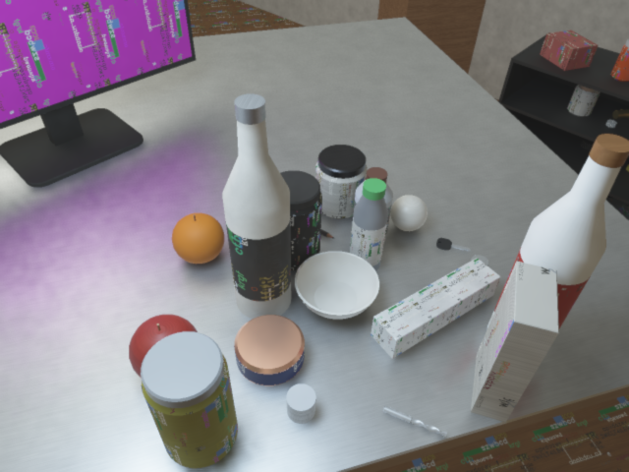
Figure out whether the jar at pixel (191,398) or the bowl at pixel (336,284) is nearer the camera.
Answer: the jar
Is the distance from the camera to the ball at pixel (409,212) smaller than the distance from the camera to pixel (458,95)? (Y/N)
Answer: Y
The ball at pixel (409,212) to the bowl at pixel (336,284), how far?
Answer: 16.1cm
What is the true 3D distance from the jar at pixel (191,398) to pixel (371,284)?
Answer: 32.0cm
Say whether pixel (214,455) sits closer to the lens than pixel (4,13) does. (Y/N)
Answer: Y
Work out how far pixel (371,284) is from the camera's viewpoint.
Answer: 69.7cm
Depth reading at pixel (282,90)?
Answer: 113.6cm
